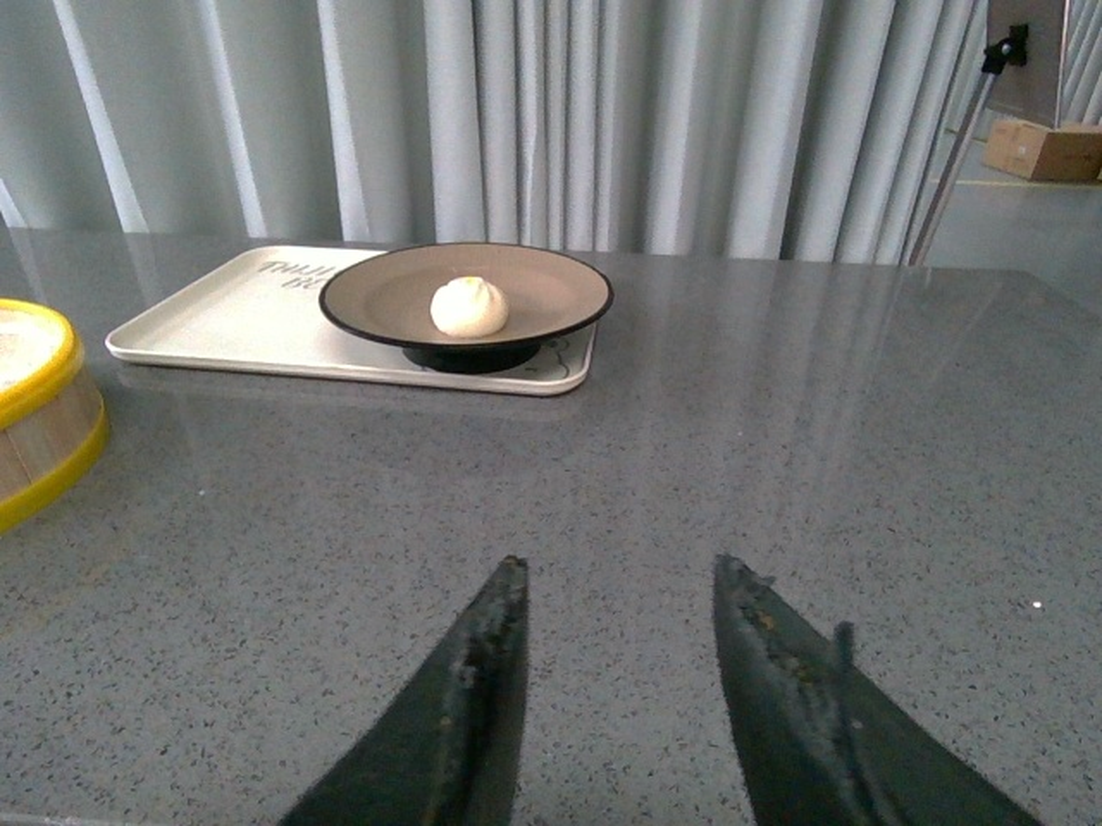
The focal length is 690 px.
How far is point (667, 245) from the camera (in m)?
0.79
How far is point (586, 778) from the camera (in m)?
0.24
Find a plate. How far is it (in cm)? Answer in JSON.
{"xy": [557, 293], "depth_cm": 56.7}
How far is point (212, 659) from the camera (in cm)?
28.7
